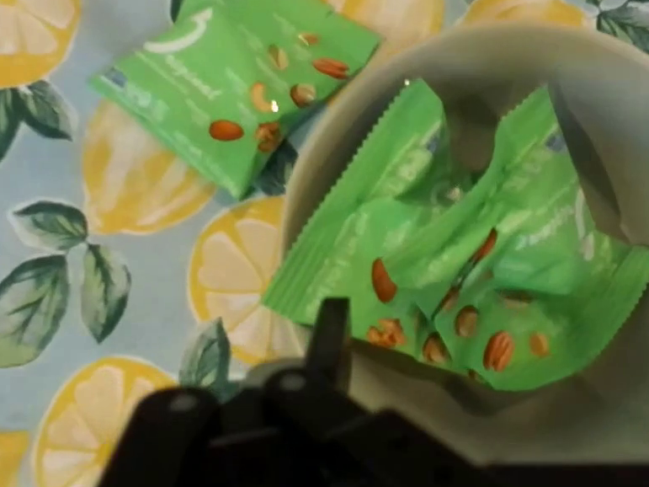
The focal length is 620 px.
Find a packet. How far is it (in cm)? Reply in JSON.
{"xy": [226, 81], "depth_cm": 25.2}
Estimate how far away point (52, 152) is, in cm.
28.1
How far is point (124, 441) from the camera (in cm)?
9.9
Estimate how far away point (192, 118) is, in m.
0.253
